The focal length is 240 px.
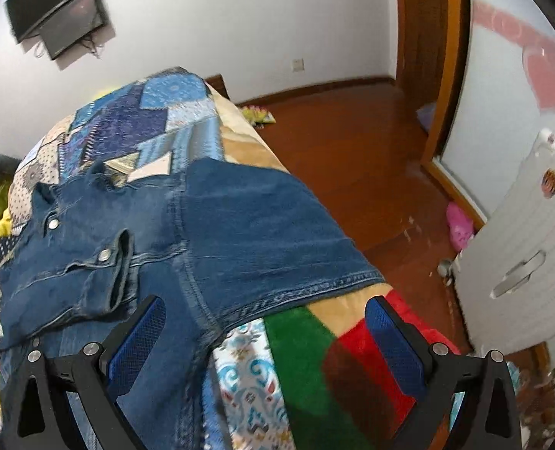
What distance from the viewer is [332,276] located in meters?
0.207

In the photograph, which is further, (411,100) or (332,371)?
(411,100)

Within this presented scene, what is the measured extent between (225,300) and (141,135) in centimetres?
48.1

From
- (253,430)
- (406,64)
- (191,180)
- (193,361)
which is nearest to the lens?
(253,430)

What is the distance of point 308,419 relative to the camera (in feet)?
0.385

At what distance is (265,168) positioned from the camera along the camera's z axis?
11.25 inches

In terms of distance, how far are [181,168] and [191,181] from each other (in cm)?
6.7

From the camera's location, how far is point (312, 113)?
4.490 ft

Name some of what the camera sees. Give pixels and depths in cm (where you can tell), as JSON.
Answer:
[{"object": "blue denim jacket", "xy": [210, 232], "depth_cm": 22.1}, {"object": "white suitcase", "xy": [524, 255]}, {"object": "patchwork cover", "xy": [148, 121], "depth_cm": 48.8}, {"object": "wooden floor", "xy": [355, 144], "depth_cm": 113.9}]

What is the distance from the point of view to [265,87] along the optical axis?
1.419m

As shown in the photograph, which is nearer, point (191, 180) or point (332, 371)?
point (332, 371)

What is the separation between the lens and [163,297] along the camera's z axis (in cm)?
18.4

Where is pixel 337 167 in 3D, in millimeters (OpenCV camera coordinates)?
(278, -270, 1056)

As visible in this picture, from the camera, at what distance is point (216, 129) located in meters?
0.369

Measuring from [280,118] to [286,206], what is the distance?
1289 mm

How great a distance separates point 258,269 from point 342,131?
4.050ft

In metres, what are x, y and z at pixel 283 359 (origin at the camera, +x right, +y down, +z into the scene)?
(0.005, 0.094, 0.147)

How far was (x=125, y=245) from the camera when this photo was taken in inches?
8.89
